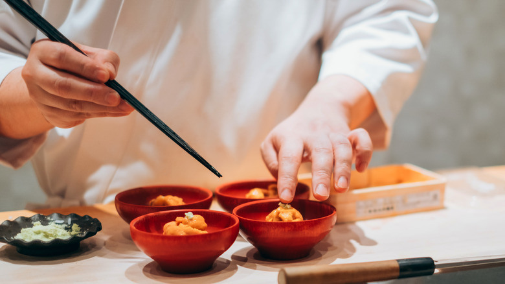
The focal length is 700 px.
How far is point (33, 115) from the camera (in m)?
0.795
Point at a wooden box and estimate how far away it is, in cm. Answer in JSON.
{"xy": [386, 192], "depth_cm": 83.6}
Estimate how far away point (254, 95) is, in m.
0.927
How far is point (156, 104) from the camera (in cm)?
89.0
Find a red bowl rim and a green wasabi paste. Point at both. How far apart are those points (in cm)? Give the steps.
Red bowl rim: at (184, 210), depth ≈ 71.3 cm
Green wasabi paste: at (47, 232), depth ≈ 70.1 cm
Difference across the image ≈ 13.7 cm
Depth difference = 71.3 - 70.1 = 1.2 cm
Straight-line distance = sqrt(difference across the image^2 + depth difference^2) = sqrt(13.7^2 + 1.2^2) = 13.8 cm
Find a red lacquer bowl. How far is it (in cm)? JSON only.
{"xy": [184, 244], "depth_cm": 63.2}
